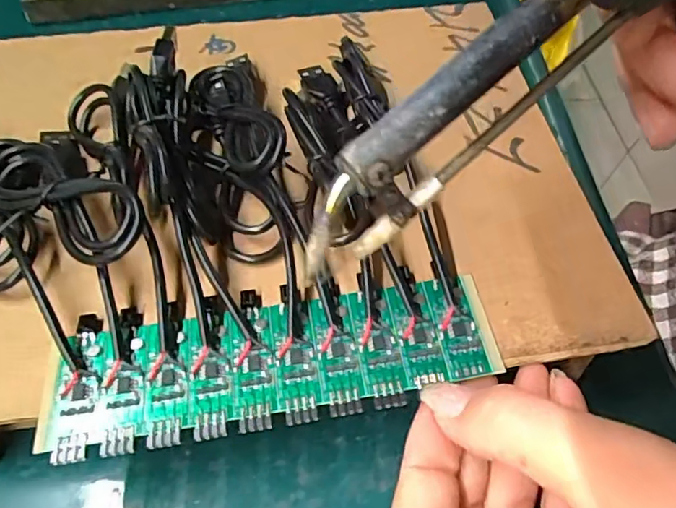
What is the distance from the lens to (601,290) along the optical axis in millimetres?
197

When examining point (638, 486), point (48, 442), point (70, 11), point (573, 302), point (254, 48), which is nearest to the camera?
point (638, 486)

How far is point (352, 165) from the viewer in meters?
0.141

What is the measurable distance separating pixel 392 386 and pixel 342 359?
0.018 meters

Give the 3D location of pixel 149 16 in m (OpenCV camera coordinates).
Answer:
(-0.123, -0.155, 0.373)

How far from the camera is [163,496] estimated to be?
19.5 centimetres

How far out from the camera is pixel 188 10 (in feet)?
1.228

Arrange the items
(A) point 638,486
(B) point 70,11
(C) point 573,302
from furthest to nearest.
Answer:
(B) point 70,11, (C) point 573,302, (A) point 638,486

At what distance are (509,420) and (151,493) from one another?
0.408ft

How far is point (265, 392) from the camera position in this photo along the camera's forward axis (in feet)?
0.583

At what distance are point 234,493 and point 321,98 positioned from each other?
0.159 m

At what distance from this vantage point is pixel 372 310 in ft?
0.630

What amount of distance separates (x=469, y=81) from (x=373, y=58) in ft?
0.489

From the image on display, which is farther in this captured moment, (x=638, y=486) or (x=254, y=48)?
(x=254, y=48)

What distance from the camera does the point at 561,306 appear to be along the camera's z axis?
0.193 metres

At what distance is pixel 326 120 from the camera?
0.236m

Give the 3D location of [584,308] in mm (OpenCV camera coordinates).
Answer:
(84, 19, 192)

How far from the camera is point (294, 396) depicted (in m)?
0.176

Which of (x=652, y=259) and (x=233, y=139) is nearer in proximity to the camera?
(x=233, y=139)

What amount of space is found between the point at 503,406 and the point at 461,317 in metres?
0.047

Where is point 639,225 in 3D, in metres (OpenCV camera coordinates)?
(0.175, -0.017, 0.326)

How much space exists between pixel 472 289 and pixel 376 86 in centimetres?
12.1

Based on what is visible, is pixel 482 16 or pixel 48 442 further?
pixel 482 16
